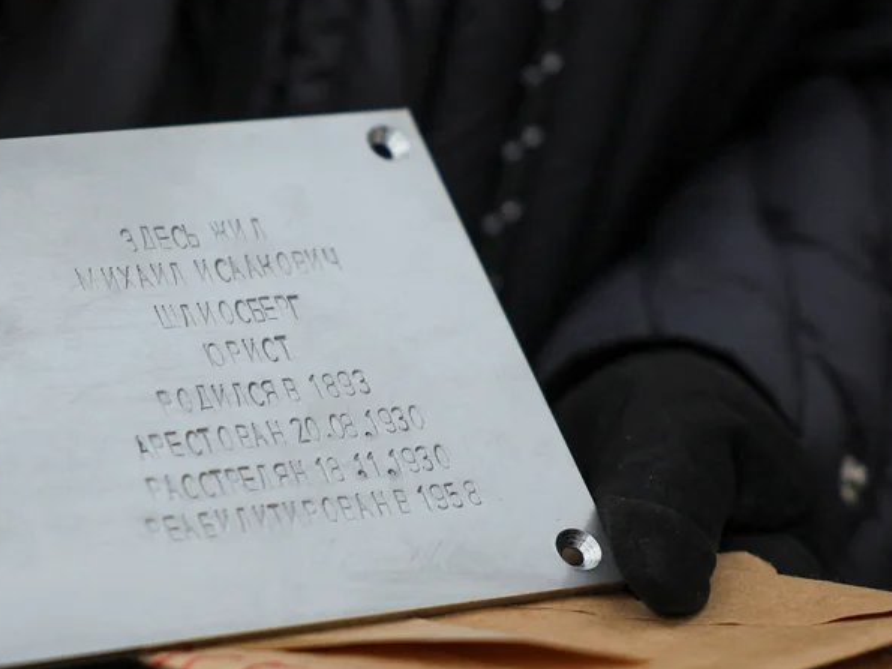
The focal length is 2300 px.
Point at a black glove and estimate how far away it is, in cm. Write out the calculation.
Location: (685, 473)
Edges: (600, 369), (793, 573)
Apparent size = sqrt((793 - 600)^2 + (573 - 369)^2) = 281 px
Actual size: about 6.1 cm
Distance = focal length * actual size / apparent size = 2300 * 6.1 / 281 = 49.9 cm
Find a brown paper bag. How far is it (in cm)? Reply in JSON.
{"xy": [558, 663], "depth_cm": 41.2}
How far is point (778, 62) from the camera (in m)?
0.635
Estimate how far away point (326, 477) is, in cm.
44.2
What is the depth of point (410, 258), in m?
0.477
